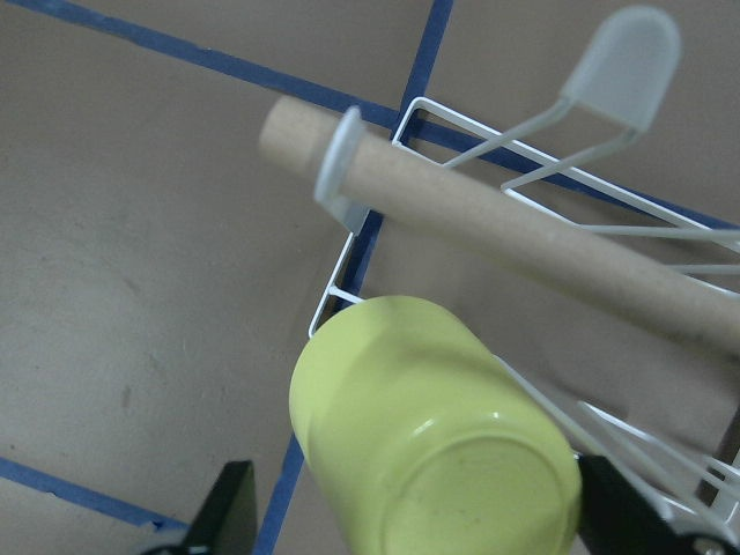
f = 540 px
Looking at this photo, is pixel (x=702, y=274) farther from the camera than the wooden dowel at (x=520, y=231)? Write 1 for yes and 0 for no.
1
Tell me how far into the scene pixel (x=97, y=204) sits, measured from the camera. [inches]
Close to 11.0 in.
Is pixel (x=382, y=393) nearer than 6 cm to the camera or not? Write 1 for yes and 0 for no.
0
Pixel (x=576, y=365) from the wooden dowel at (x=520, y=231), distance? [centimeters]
roughly 19.5 cm
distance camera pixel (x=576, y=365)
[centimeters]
27.6 cm or so.
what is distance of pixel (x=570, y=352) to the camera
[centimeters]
Looks like 27.6 cm.
